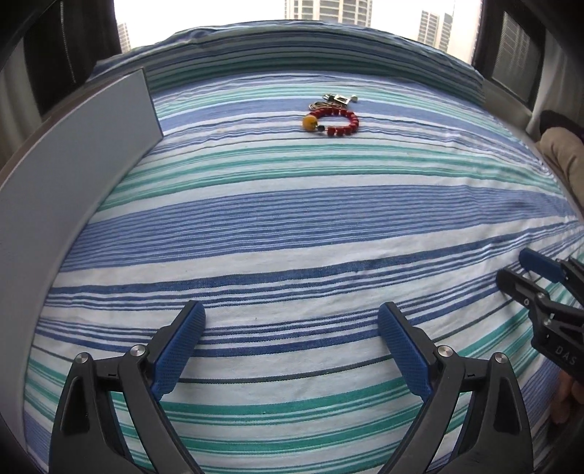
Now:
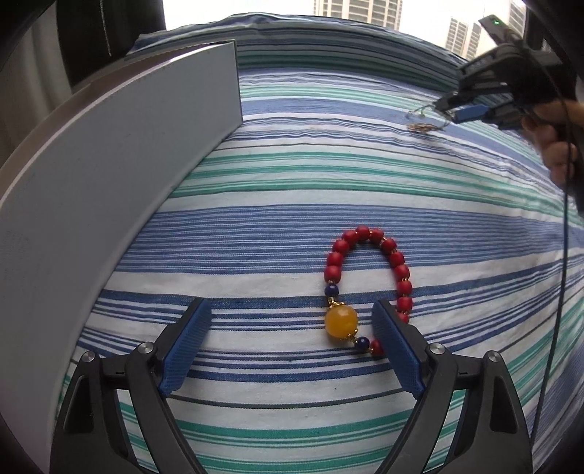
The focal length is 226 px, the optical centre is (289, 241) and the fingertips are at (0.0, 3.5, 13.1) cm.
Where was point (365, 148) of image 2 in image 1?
[263, 141]
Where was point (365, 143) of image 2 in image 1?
[267, 135]
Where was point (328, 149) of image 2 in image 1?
[225, 148]
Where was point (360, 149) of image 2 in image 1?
[258, 142]
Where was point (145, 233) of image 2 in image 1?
[81, 240]
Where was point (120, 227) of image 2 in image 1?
[61, 238]
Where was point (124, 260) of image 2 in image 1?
[66, 264]
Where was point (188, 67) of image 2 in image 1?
[105, 101]
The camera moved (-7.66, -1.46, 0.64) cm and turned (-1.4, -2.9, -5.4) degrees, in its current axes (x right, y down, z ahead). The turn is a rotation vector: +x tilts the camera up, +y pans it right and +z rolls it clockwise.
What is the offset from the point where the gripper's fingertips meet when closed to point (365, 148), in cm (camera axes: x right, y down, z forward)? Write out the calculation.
Same point in image 1: (263, 141)
Lens distortion: too large to triangulate
Depth by eye ≈ 19.2 cm
Right of the camera ≈ 7.1 cm
Down from the camera ≈ -8.8 cm
Offset = (right, down, depth) - fingertips = (7.1, -8.8, 19.2) - (0.0, 3.5, 13.1) = (7.1, -12.3, 6.1) cm
Between the fingers? no
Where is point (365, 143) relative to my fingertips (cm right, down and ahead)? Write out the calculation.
Same point in image 1: (267, 135)
Lens distortion: too large to triangulate
Depth by eye ≈ 19.7 cm
Right of the camera ≈ 7.4 cm
Down from the camera ≈ -9.6 cm
Offset = (right, down, depth) - fingertips = (7.4, -9.6, 19.7) - (0.0, 3.5, 13.1) = (7.4, -13.1, 6.6) cm
Between the fingers? no
